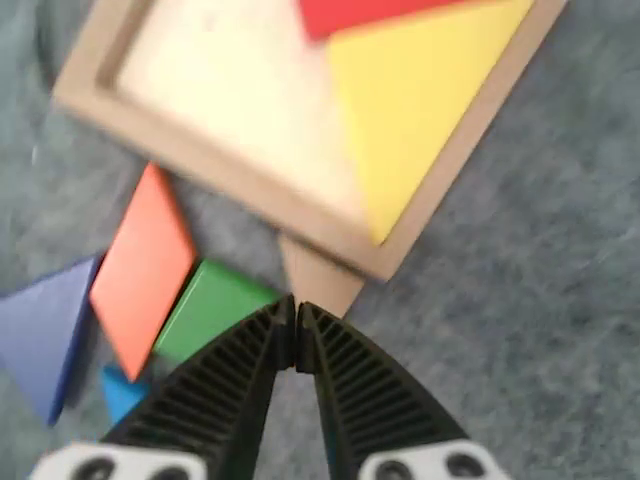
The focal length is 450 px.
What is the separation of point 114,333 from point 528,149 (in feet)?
0.51

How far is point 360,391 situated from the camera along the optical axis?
3.63 inches

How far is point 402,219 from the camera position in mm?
153

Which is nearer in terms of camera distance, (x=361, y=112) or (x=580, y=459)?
(x=361, y=112)

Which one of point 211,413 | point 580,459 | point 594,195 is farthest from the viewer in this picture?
point 580,459

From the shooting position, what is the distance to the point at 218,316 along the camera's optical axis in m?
0.15

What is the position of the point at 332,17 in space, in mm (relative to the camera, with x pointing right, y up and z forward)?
(5, 66, 138)

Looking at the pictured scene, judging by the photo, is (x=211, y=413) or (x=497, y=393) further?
(x=497, y=393)

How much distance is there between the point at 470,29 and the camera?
14.0 centimetres

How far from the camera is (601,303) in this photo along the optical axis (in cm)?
17.0

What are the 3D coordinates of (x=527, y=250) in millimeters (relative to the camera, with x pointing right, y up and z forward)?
(77, -6, 165)

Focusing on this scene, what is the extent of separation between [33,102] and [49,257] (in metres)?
0.05

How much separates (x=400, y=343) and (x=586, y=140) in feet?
0.32

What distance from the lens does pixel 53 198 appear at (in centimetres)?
15.1

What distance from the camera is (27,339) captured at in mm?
154

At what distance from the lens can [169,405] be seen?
0.281ft

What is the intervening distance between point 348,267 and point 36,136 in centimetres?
11.2

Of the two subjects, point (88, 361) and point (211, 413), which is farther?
point (88, 361)

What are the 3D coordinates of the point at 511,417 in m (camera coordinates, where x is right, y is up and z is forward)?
(0.076, -0.071, 0.177)

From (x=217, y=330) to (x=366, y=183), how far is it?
71 mm

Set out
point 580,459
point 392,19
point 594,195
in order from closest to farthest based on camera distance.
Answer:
point 392,19 < point 594,195 < point 580,459

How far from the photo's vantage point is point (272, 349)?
0.358ft
